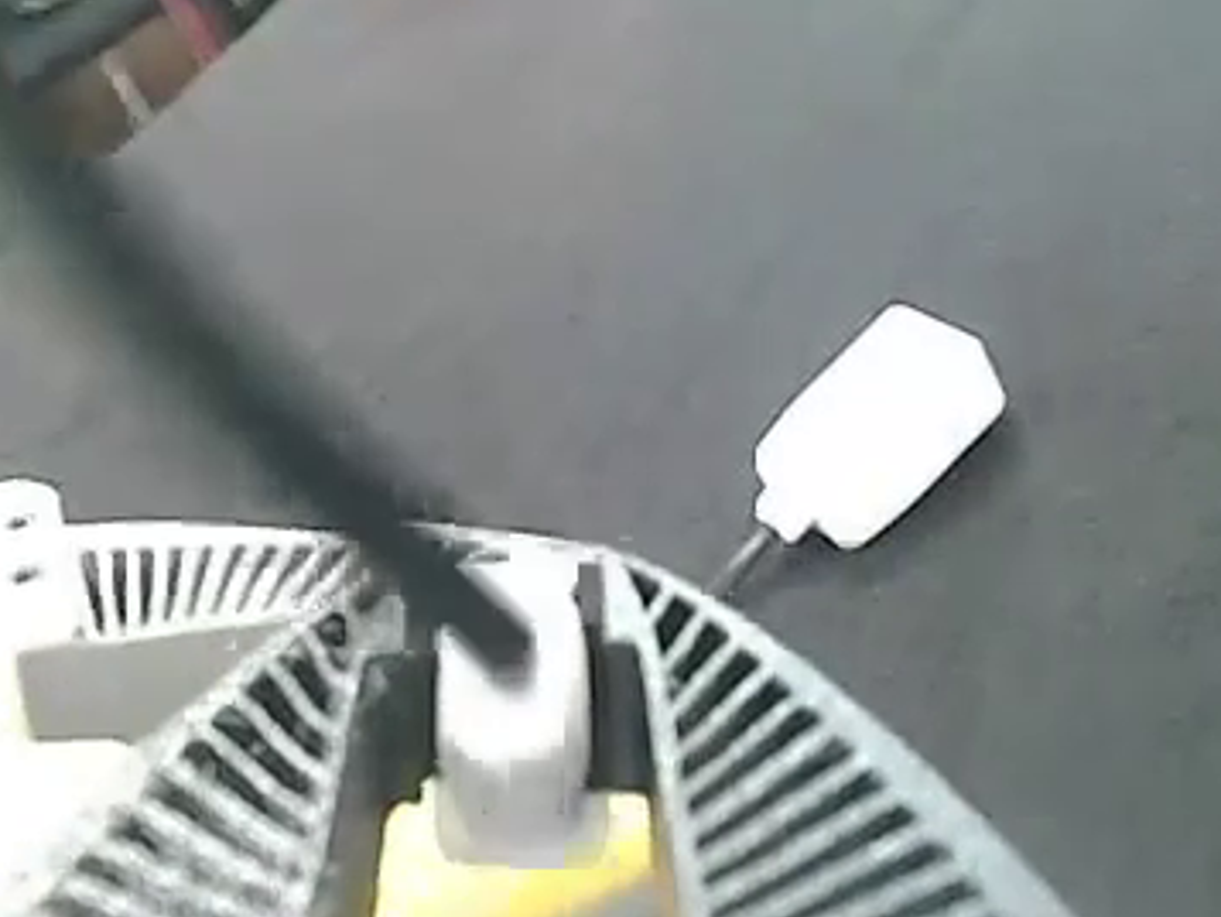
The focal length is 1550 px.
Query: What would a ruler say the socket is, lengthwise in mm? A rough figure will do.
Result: 59
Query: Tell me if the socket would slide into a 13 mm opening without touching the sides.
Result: no
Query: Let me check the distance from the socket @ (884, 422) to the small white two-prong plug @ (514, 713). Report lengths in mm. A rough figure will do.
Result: 212
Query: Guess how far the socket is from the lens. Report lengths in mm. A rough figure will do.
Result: 317
